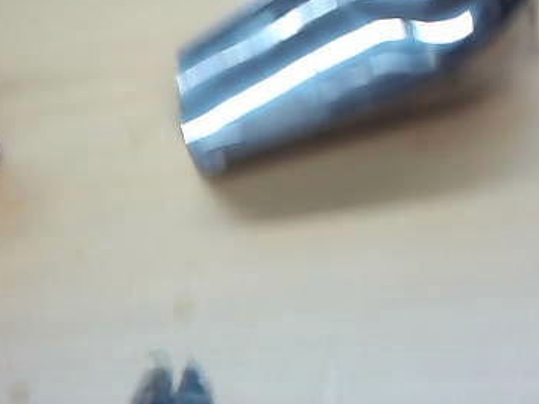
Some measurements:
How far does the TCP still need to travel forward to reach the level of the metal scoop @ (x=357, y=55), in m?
0.217 metres.
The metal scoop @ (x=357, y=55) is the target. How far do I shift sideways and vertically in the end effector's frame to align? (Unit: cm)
Right 5.6 centimetres, down 5.8 centimetres.
